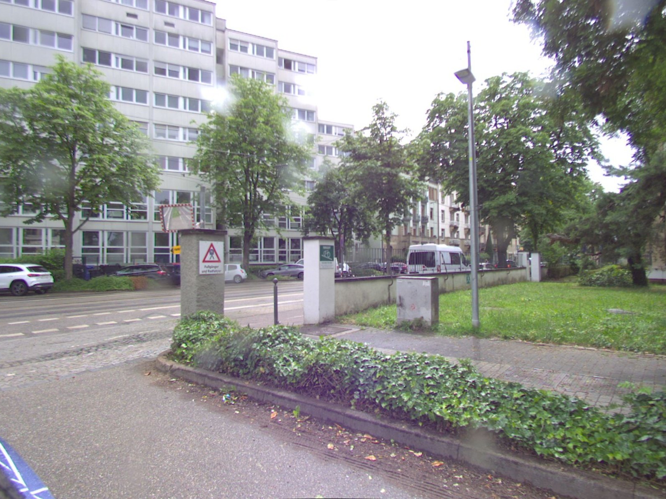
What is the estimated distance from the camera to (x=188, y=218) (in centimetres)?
1089

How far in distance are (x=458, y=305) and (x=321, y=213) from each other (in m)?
30.6

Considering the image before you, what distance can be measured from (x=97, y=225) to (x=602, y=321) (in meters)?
36.9

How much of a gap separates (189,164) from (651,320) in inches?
1282

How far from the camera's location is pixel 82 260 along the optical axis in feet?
92.5

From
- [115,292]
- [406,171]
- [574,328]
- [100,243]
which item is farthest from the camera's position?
[100,243]

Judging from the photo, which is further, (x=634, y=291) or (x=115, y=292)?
(x=115, y=292)

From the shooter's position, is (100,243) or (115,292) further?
(100,243)

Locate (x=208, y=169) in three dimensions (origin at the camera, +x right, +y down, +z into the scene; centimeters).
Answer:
(-1051, -662, 3507)

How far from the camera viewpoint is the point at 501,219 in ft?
92.3

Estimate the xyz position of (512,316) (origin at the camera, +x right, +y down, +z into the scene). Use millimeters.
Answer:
(3676, 1341, 8496)

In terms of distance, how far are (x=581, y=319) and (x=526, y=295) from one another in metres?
6.30

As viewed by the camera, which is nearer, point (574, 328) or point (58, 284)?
point (574, 328)

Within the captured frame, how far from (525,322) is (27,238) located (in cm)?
4104

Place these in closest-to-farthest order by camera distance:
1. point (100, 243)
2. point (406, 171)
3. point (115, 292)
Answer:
point (406, 171), point (115, 292), point (100, 243)

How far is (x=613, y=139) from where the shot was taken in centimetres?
1049

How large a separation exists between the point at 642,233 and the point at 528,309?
29.3 ft

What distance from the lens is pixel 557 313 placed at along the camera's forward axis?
9142 mm

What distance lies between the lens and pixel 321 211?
41.3 meters

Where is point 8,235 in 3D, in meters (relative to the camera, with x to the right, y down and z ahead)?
(-27.33, -1.16, 35.12)

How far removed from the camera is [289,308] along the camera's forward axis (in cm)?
1440

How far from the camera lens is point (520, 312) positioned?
9218 mm

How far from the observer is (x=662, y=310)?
980 centimetres
